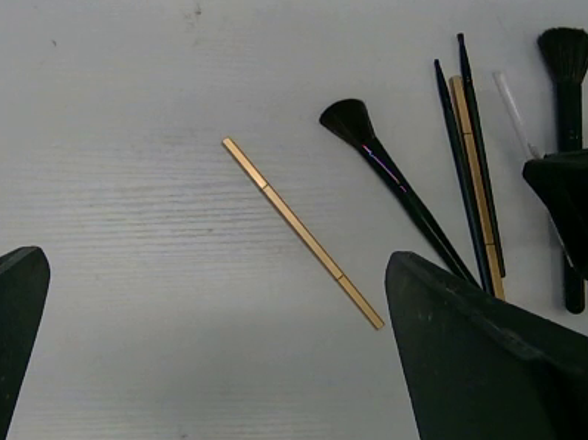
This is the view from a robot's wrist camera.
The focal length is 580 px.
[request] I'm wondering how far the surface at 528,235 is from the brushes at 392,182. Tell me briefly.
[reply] ~9.6 centimetres
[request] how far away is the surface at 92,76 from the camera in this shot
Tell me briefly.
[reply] Roughly 35.8 centimetres from the viewpoint.
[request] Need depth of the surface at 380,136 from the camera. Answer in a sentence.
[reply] It's about 38.2 centimetres away.
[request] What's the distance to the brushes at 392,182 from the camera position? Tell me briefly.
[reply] Around 37.4 centimetres.
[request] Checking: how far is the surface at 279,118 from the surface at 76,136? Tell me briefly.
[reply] Around 13.1 centimetres, point to point.
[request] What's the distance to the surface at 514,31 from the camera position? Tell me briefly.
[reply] Estimated at 40.5 centimetres.
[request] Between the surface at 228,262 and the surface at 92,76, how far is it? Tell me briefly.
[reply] Close to 14.8 centimetres.
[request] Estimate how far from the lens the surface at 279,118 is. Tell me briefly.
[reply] Close to 37.3 centimetres.
